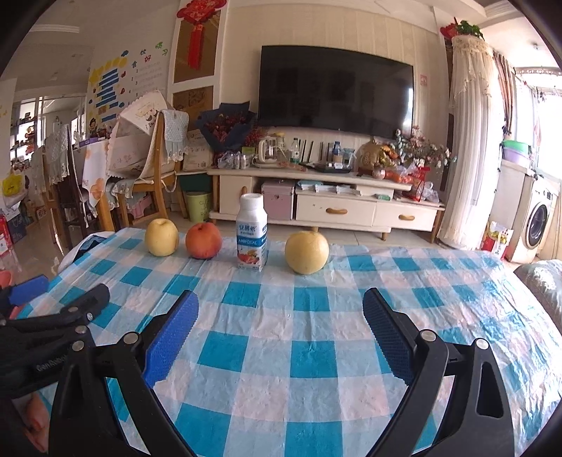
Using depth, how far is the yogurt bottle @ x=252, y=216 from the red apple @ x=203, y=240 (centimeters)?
It comes to 11.7 centimeters.
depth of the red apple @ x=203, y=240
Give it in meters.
The camera is 0.395 meters from the red apple @ x=203, y=240.
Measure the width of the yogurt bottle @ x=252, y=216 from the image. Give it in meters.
Around 0.051 meters, I'd say.
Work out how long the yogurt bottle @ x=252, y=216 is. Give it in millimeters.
Roughly 135 millimeters.
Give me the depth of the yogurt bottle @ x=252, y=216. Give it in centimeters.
It's 35.3 centimeters away.
